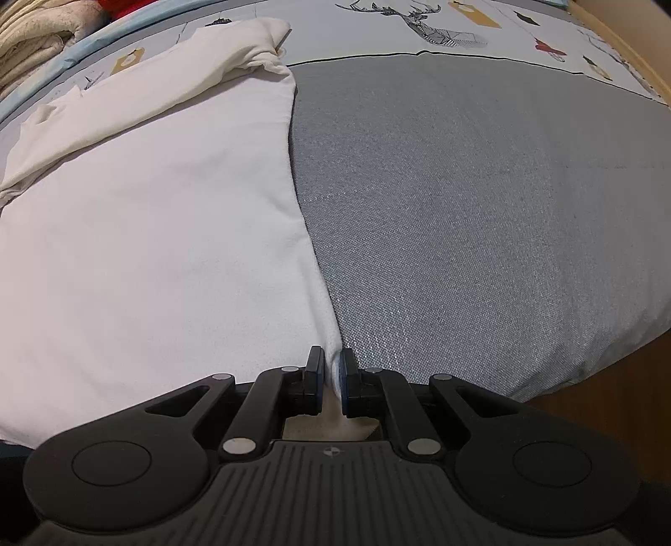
**Question:** how much farther is the pale blue printed sheet at (377, 30) compared to the grey cushion at (482, 202)
Tell me briefly.
**Answer:** 0.11 meters behind.

**Question:** Tell me the distance between the camera and the point at (194, 115). Tell me briefly.
**Answer:** Looks like 0.25 meters.

**Question:** Which of these two is further from the camera: the point at (101, 128), the point at (475, 170)? Tell me briefly.
**Answer:** The point at (101, 128) is more distant.

